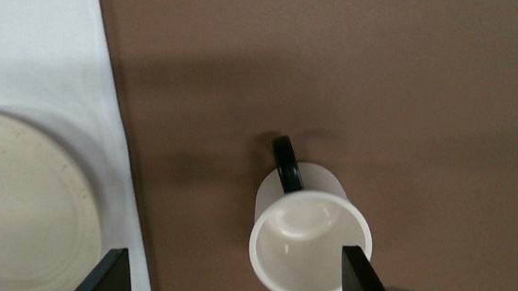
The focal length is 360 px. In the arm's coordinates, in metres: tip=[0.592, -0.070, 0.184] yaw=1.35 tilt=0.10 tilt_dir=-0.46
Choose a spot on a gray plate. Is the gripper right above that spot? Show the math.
Gray plate: pixel (16, 205)
Where the gripper would land: (251, 143)
Offset right in the picture ≈ -0.233 m
Offset up in the picture ≈ -0.059 m
Picture right, in the arm's axes = (cos(yaw), sin(yaw)) = (cos(1.35), sin(1.35)) = (0.219, 0.976)
Picture up, in the arm's axes = (-sin(yaw), cos(yaw)) = (-0.976, 0.219)
Move = offset right × picture right + offset up × picture up = -0.233 × (0.219, 0.976) + (-0.059) × (-0.976, 0.219) = (0.007, -0.240) m
New position = tip + move = (0.592, -0.070) + (0.007, -0.240) = (0.599, -0.310) m
Distance to move = √(0.007² + (-0.240)²) = 0.240 m
Lined up (within 0.02 m)? 0.240 ≥ 0.02, so no
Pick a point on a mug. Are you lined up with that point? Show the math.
Mug: pixel (309, 242)
Where the gripper would land: (251, 143)
Offset right in the picture ≈ 0.056 m
Offset up in the picture ≈ -0.100 m
Picture right, in the arm's axes = (cos(yaw), sin(yaw)) = (cos(1.35), sin(1.35)) = (0.219, 0.976)
Picture up, in the arm's axes = (-sin(yaw), cos(yaw)) = (-0.976, 0.219)
Move = offset right × picture right + offset up × picture up = 0.056 × (0.219, 0.976) + (-0.100) × (-0.976, 0.219) = (0.110, 0.033) m
New position = tip + move = (0.592, -0.070) + (0.110, 0.033) = (0.702, -0.037) m
Distance to move = √(0.110² + 0.033²) = 0.115 m
Lined up (within 0.02 m)? 0.115 ≥ 0.02, so no
